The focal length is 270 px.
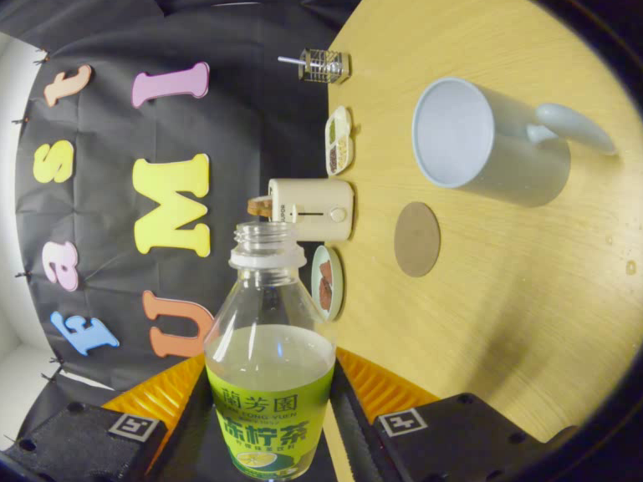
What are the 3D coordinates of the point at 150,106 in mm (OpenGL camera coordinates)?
(-499, 487, -603)

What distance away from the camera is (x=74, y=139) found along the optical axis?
0.555 meters

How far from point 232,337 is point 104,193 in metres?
0.844

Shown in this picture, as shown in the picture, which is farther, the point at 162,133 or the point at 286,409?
the point at 162,133

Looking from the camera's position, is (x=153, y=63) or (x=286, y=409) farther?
(x=153, y=63)

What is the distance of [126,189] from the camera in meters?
0.637

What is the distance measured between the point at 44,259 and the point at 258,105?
1008 mm

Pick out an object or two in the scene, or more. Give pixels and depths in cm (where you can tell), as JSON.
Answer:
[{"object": "bottle", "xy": [270, 353], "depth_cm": 9.8}, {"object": "cup", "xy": [486, 144]}]

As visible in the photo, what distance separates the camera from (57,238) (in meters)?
0.598

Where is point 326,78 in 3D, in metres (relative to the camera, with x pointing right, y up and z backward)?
(0.030, 0.397, -0.479)

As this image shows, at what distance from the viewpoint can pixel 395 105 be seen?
12.73 inches

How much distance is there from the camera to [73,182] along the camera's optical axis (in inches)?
23.02

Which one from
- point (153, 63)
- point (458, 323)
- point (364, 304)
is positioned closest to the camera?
point (458, 323)

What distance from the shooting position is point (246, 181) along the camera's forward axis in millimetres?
703

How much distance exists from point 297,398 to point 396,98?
39.3 centimetres

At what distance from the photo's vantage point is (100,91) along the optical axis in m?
0.540

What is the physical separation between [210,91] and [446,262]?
2.603ft

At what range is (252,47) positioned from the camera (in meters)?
0.629
